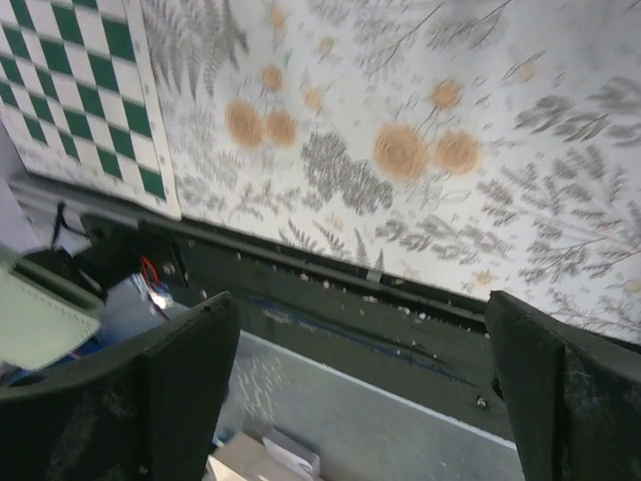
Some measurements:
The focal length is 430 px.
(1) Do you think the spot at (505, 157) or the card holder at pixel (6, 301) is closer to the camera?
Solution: The card holder at pixel (6, 301) is closer to the camera.
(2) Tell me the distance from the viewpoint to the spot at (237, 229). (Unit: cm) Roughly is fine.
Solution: Around 46 centimetres.
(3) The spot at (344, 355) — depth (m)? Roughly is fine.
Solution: Around 0.46 metres.
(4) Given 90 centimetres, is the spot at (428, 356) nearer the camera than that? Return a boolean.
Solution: true
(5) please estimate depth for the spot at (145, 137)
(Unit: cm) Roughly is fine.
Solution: Its depth is about 47 centimetres.
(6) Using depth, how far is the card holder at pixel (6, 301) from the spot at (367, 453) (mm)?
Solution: approx 464 millimetres
